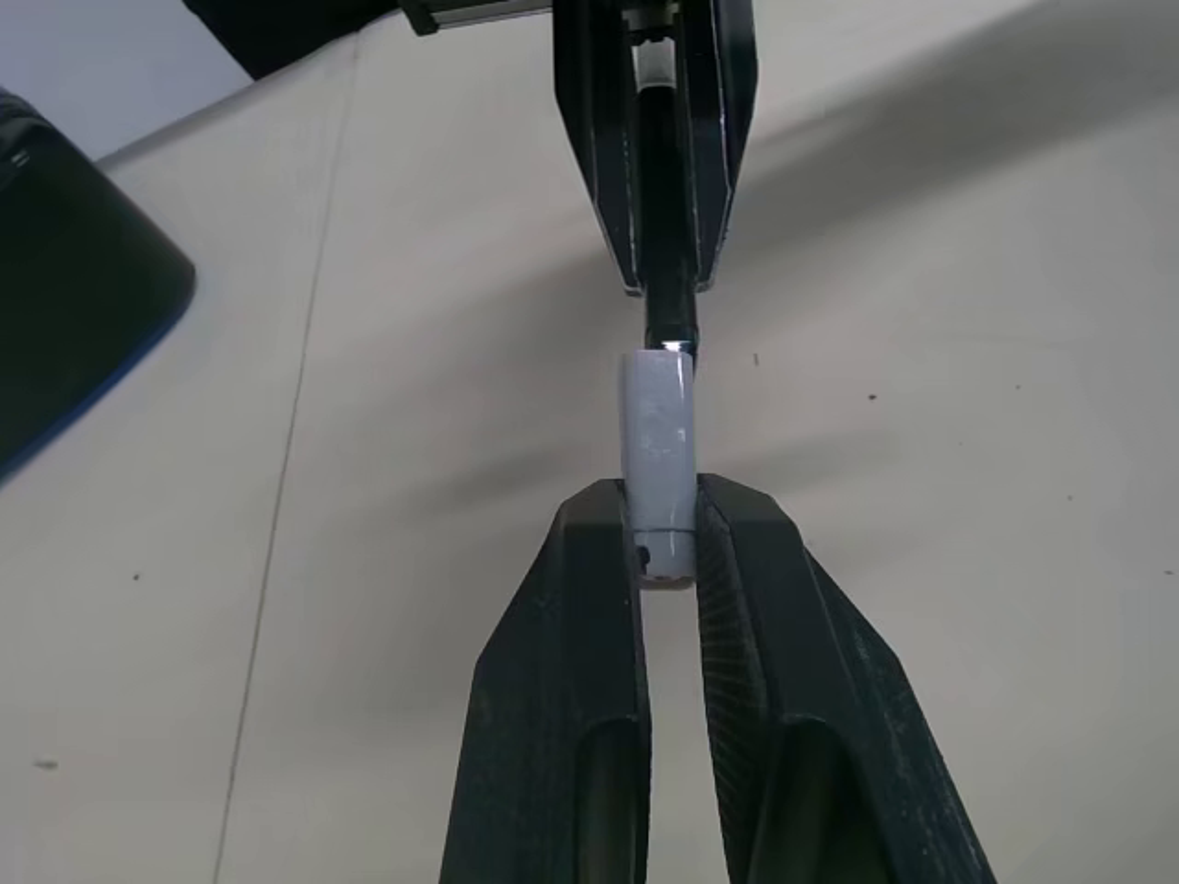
* **longest side of the grey cap at (660, 461):** 3.2 cm
